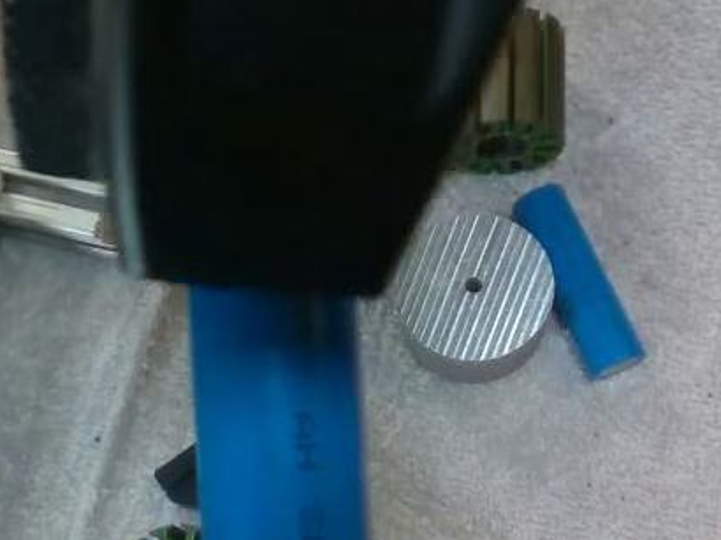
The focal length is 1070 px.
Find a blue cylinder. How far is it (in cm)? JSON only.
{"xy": [591, 310], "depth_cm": 33.2}
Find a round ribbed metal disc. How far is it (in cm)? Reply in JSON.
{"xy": [473, 284], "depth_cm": 32.9}
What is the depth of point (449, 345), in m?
0.326
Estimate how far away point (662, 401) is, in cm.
33.4
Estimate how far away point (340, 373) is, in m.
0.084
